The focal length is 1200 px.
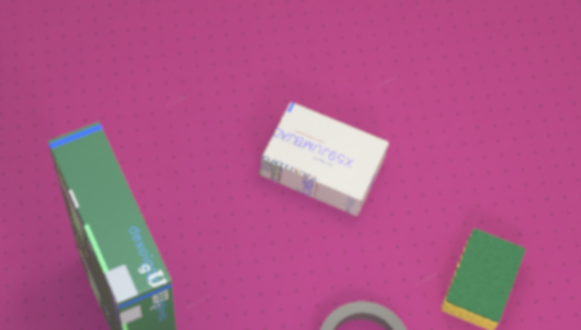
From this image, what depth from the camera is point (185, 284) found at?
54.56 inches

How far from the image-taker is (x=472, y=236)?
4.575 feet

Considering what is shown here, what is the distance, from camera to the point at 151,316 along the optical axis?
1125 mm

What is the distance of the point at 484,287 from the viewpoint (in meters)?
1.368

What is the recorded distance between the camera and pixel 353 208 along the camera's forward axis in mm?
1422

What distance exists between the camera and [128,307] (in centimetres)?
107.7

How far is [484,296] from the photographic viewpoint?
4.471 feet

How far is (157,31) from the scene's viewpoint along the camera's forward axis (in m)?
1.536

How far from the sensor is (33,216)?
141.3cm
